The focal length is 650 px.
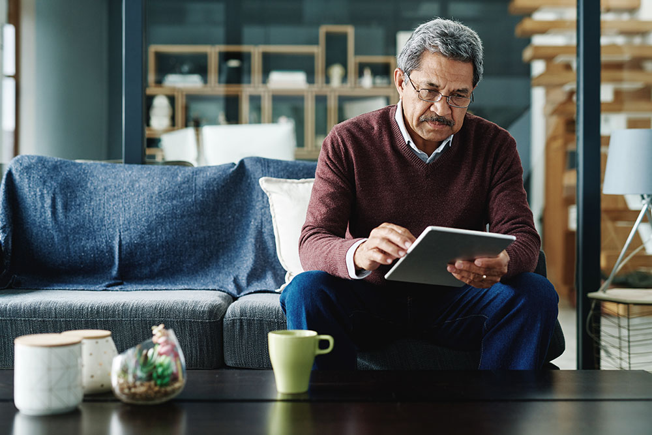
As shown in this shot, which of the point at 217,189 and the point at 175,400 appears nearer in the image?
the point at 175,400

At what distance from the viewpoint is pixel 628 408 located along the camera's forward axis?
888mm

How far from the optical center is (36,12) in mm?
4887

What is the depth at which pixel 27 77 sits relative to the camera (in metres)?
4.86

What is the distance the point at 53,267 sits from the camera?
2.05 metres

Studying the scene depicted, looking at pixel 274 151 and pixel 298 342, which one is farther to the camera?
pixel 274 151

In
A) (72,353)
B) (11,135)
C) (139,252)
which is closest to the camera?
(72,353)

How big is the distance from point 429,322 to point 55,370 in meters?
0.90

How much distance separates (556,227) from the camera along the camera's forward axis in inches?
161

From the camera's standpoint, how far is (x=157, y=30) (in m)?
4.98

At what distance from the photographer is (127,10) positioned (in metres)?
2.35

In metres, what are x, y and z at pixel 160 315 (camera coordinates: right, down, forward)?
(-0.43, 0.25, 1.68)

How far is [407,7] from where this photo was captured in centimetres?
479

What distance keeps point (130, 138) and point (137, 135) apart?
0.09 ft

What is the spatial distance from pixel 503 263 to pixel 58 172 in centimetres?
147

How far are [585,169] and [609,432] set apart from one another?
1670 mm

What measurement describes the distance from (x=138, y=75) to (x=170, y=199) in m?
0.57

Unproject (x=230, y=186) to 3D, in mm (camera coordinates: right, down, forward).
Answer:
(-316, -104, 2143)

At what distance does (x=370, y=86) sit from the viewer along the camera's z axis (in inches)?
193

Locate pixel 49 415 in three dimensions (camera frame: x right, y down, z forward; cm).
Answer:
(-37, 26, 86)

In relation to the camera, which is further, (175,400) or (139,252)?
(139,252)

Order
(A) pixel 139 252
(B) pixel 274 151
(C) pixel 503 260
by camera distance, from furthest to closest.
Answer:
(B) pixel 274 151, (A) pixel 139 252, (C) pixel 503 260

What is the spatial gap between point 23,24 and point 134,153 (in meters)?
3.14
